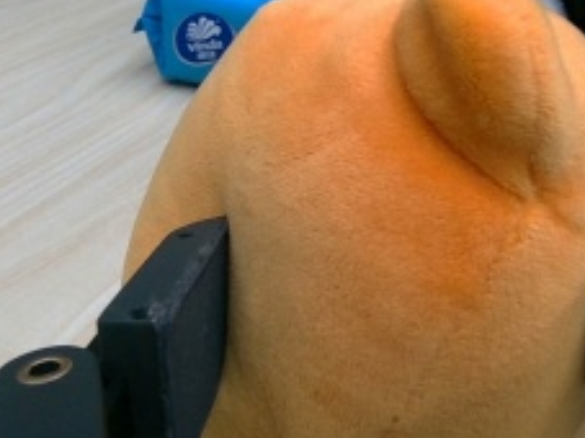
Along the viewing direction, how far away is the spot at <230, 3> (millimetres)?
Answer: 294 millimetres.
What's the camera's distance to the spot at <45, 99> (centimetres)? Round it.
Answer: 32 centimetres.
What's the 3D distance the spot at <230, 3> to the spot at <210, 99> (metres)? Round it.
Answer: 0.22 metres.
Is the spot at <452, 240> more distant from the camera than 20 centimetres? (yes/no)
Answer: No.
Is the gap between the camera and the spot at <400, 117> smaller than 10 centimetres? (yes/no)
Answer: Yes.
